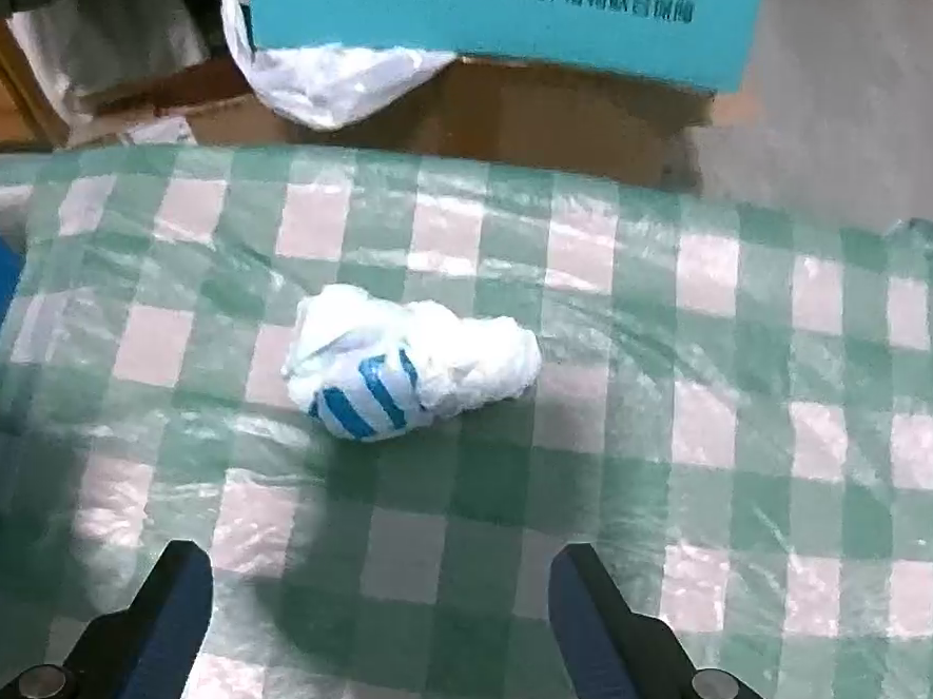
Actual length of the white plastic bag near [376, 370], please. A rough figure will do.
Answer: 85 millimetres.
Would you mind estimating how wide the white plastic bag near [376, 370] is? A rough figure will do.
Answer: 49 millimetres.
